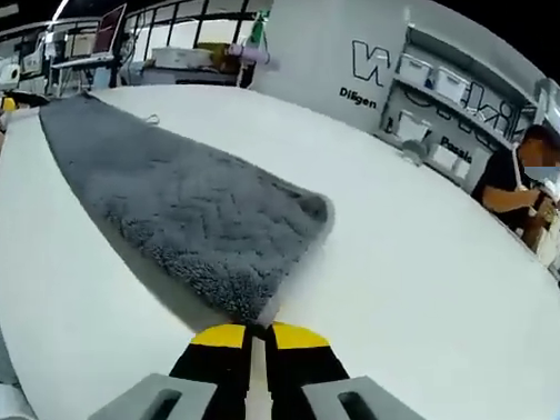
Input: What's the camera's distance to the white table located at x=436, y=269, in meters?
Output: 0.227 m.
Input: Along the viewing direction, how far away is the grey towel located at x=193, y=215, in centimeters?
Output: 16.6 cm.
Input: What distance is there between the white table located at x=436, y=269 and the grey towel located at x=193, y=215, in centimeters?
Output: 26.6 cm.
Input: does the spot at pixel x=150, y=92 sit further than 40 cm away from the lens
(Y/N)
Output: Y.
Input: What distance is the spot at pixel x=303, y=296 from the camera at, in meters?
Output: 0.153 m.
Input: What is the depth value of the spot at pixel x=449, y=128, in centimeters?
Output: 196.3 cm.
